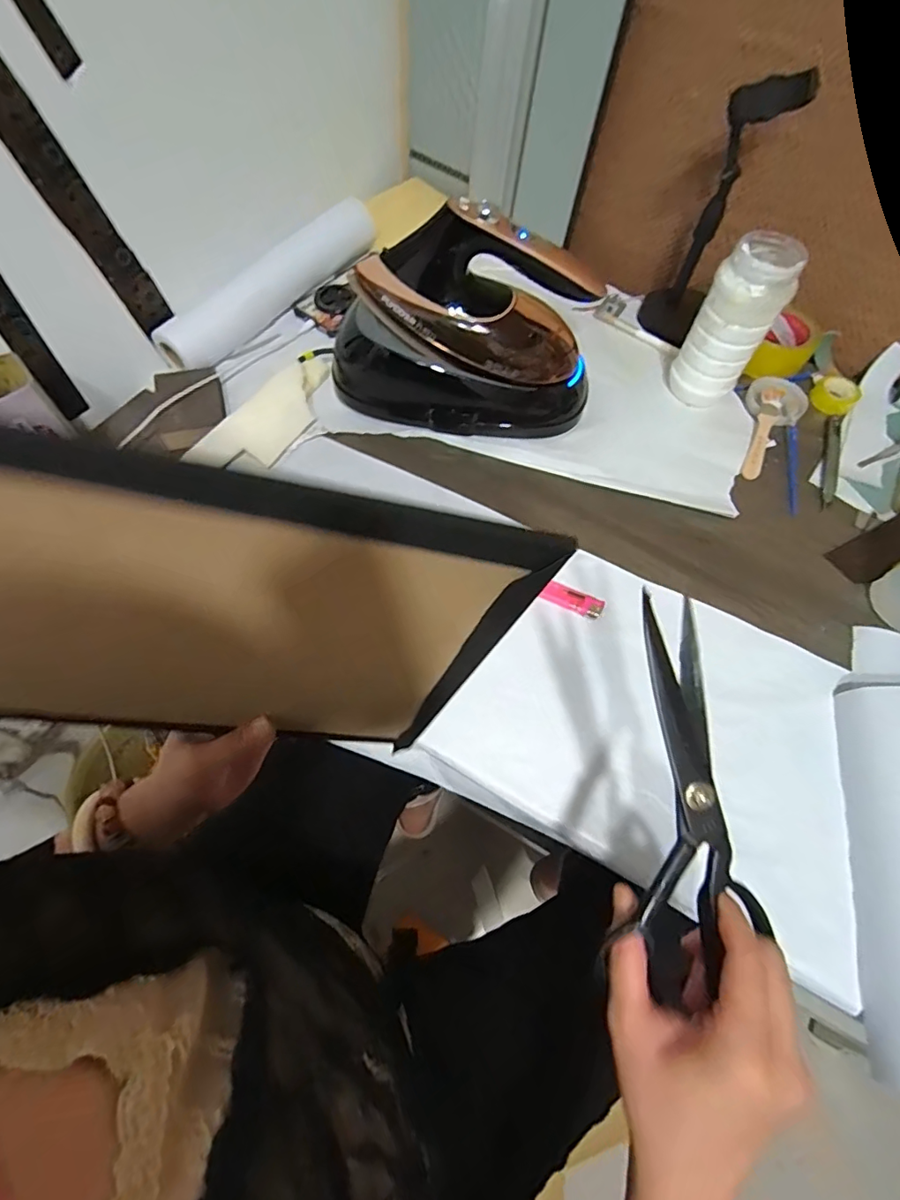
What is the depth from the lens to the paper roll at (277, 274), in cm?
66.6
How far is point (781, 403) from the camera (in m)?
0.632
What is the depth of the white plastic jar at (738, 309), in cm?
58.5
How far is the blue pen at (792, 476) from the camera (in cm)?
59.3
